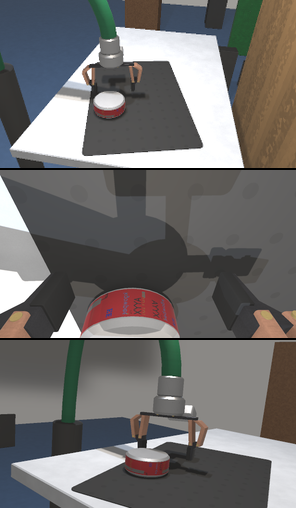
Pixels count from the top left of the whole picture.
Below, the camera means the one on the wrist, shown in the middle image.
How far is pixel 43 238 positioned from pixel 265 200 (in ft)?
0.473

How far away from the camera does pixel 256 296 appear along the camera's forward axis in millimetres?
150

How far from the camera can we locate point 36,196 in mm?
85

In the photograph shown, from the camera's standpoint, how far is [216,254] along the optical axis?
11.6 cm

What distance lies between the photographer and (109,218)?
94 millimetres

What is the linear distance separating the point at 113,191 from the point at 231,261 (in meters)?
0.104

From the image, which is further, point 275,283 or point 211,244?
point 275,283

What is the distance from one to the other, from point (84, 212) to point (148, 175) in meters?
0.044

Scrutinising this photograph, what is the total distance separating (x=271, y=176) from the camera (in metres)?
0.085

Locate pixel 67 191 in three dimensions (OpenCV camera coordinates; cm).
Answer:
(-4.5, -3.5, 8.4)

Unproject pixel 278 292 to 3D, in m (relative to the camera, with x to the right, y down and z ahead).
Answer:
(0.130, 0.039, 0.149)

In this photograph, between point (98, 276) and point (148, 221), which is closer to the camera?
point (148, 221)

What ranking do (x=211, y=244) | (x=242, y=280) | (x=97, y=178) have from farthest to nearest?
(x=242, y=280) → (x=211, y=244) → (x=97, y=178)

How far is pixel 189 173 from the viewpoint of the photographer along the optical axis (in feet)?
0.270

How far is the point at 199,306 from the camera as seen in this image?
15.5cm

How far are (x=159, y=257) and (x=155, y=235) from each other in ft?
0.063

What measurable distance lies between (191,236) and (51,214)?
0.091 m

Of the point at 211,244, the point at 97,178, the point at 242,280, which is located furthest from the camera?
the point at 242,280

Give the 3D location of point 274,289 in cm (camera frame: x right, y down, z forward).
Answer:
(12.4, 3.5, 14.6)

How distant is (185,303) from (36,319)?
0.121m

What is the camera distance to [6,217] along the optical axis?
9.2 centimetres

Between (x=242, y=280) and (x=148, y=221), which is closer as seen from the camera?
(x=148, y=221)

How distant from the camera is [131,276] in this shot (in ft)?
0.408
